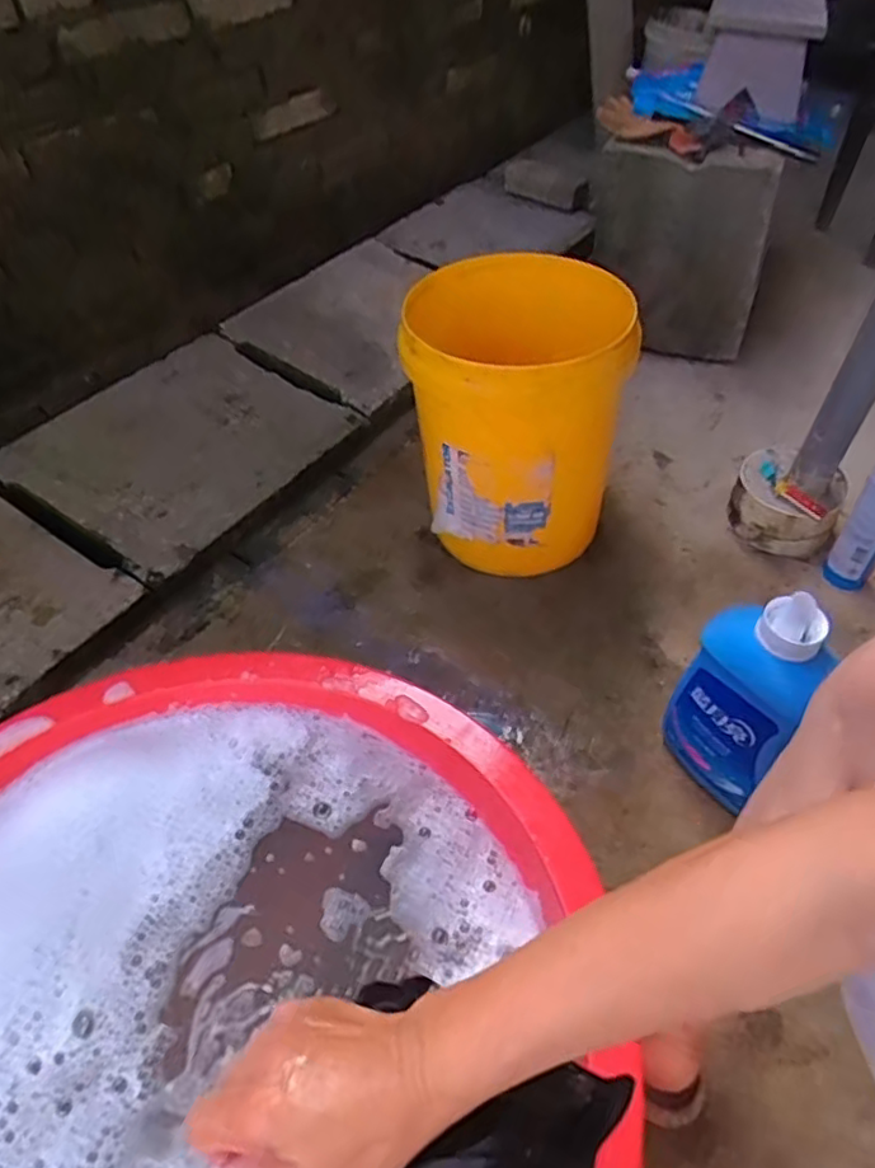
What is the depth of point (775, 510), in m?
1.114
